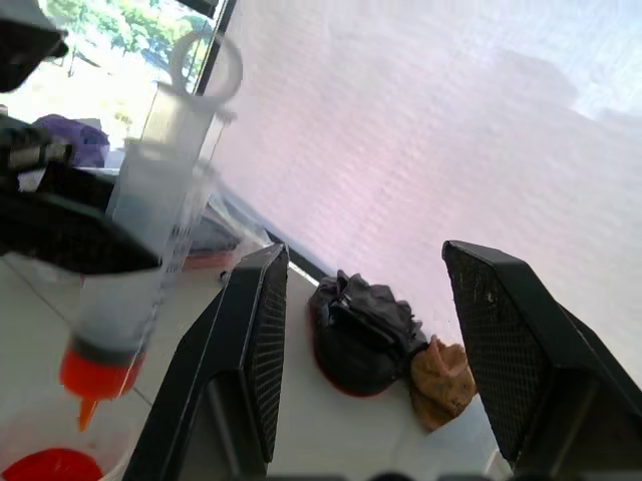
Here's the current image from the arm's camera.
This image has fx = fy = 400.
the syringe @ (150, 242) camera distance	7.1 in.
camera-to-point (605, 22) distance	22.5 in.
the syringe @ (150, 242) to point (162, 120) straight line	2.2 in.
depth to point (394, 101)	29.1 in.
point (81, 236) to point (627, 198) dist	28.8 in.
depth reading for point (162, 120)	6.9 in.
